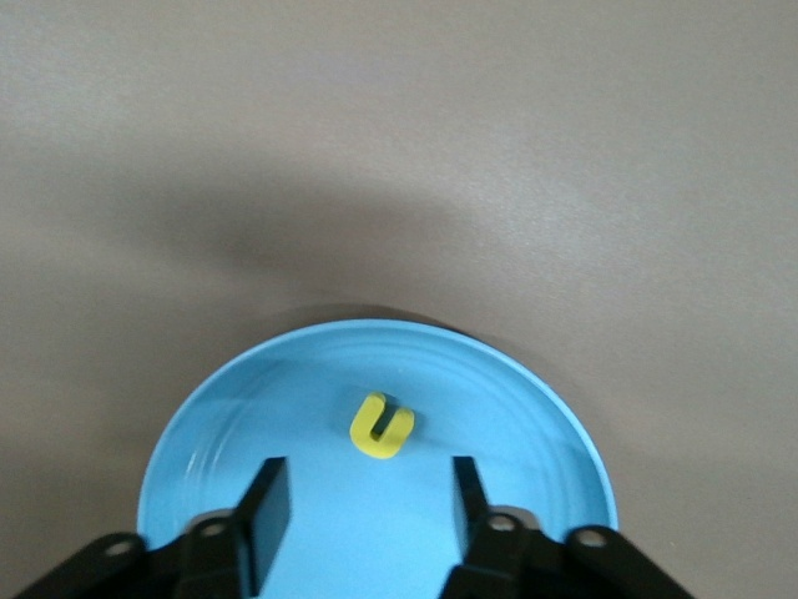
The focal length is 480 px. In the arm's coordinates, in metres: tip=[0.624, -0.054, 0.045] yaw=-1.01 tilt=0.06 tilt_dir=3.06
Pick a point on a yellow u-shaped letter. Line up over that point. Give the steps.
Yellow u-shaped letter: pixel (380, 447)
Where the gripper would land: (376, 437)
Gap right in the image: about 0.001 m
Gap up in the image: about -0.004 m
Image right, in the arm's axes = (cos(yaw), sin(yaw)) = (cos(-1.01), sin(-1.01)) = (0.532, -0.847)
Image up, in the arm's axes = (-sin(yaw), cos(yaw)) = (0.847, 0.532)
Move = gap right * image right + gap up * image up = 0.001 * (0.532, -0.847) + (-0.004) * (0.847, 0.532) = (-0.003, -0.003) m
Goal = tip + move = (0.624, -0.054) + (-0.003, -0.003) = (0.621, -0.057) m
Distance to move = sqrt((-0.003)^2 + (-0.003)^2) = 0.004 m
Already lined up (within 0.02 m)? 0.004 < 0.02, so yes
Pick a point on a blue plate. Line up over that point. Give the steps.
Blue plate: pixel (249, 423)
Where the gripper would land: (376, 437)
Gap right in the image: about -0.056 m
Gap up in the image: about 0.002 m
Image right, in the arm's axes = (cos(yaw), sin(yaw)) = (cos(-1.01), sin(-1.01)) = (0.532, -0.847)
Image up, in the arm's axes = (-sin(yaw), cos(yaw)) = (0.847, 0.532)
Move = gap right * image right + gap up * image up = -0.056 * (0.532, -0.847) + 0.002 * (0.847, 0.532) = (-0.028, 0.048) m
Goal = tip + move = (0.624, -0.054) + (-0.028, 0.048) = (0.596, -0.006) m
Distance to move = sqrt((-0.028)^2 + 0.048^2) = 0.056 m
Already lined up (within 0.02 m)? 0.056 >= 0.02, so no
